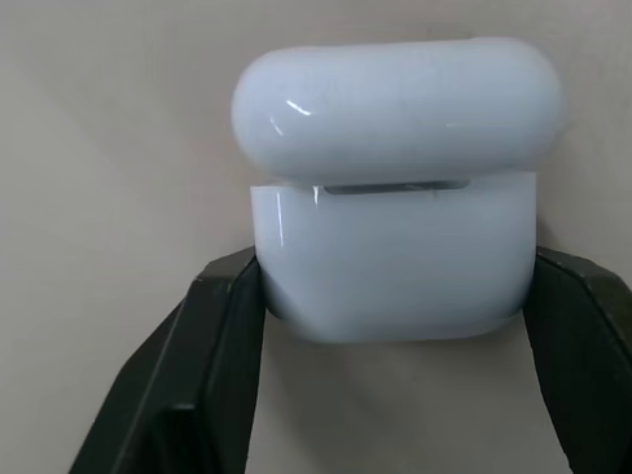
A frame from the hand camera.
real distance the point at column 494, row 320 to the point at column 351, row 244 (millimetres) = 27
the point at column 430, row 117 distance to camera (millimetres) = 68
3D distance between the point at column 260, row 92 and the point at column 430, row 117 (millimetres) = 23
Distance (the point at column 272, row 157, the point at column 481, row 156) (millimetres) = 29
